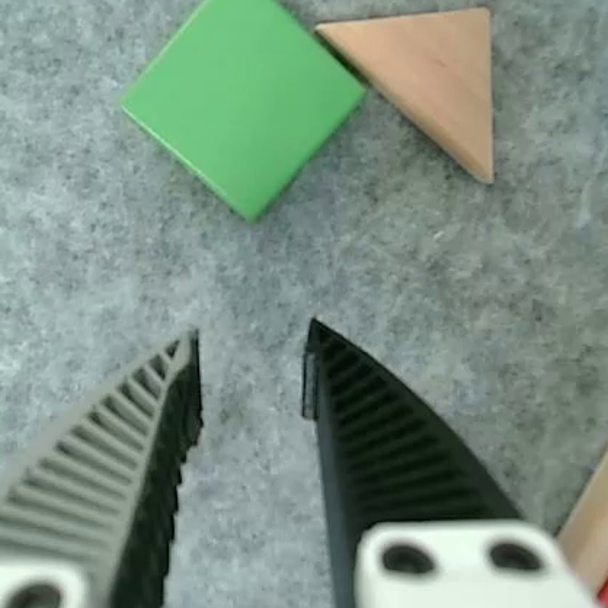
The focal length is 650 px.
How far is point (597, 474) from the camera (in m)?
0.157
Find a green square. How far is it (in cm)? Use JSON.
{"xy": [242, 96], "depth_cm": 12.7}
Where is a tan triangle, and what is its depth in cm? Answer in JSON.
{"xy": [426, 61], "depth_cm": 13.0}
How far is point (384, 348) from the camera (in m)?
0.149
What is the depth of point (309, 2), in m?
0.134
